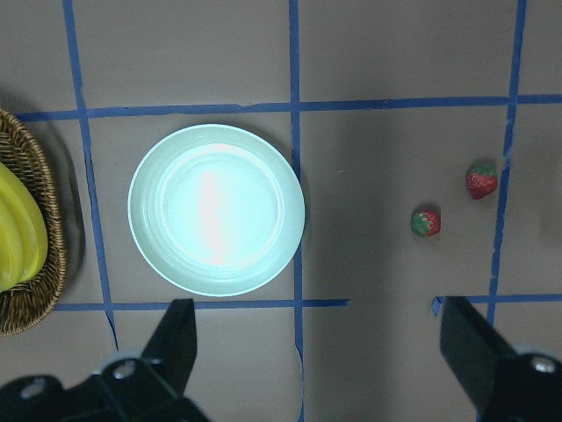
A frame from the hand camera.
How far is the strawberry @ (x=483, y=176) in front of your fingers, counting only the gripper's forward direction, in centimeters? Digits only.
29.5

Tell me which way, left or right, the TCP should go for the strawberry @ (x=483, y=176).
right

